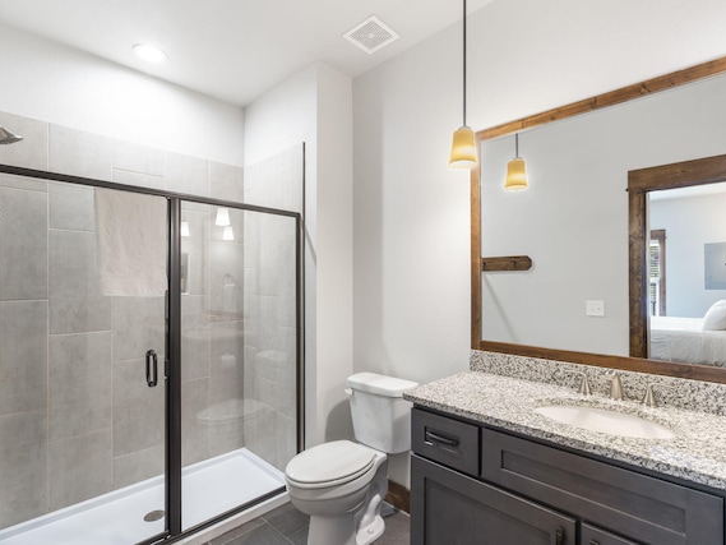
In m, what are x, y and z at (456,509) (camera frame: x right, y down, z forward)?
(0.33, 0.84, 1.39)

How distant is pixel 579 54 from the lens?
163 cm

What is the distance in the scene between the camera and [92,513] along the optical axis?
2099 millimetres

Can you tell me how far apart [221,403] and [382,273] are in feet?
4.14

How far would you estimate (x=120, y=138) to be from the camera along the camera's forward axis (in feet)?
8.00

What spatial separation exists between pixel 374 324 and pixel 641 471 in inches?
61.4

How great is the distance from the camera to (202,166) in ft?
9.18

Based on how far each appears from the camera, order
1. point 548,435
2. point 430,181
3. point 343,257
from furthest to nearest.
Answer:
1. point 343,257
2. point 430,181
3. point 548,435

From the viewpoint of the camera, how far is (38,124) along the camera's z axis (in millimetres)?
2136

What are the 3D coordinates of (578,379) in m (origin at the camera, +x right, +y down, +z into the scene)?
(0.87, 0.43, 1.59)

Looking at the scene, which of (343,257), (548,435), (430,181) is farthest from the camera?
(343,257)

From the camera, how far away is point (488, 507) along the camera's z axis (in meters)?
1.30

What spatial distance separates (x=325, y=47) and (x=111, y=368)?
7.17ft

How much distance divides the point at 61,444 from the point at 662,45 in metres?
3.25

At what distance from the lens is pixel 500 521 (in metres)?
1.27

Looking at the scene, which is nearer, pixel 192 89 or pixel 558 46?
pixel 558 46

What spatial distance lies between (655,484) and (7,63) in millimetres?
3221

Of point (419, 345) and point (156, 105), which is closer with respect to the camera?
point (419, 345)

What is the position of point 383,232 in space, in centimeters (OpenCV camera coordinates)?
(12, -24, 237)

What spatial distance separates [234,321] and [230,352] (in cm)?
20

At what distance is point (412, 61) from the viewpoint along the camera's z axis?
224 centimetres

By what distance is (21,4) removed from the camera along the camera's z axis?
6.23 ft

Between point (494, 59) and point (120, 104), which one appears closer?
point (494, 59)
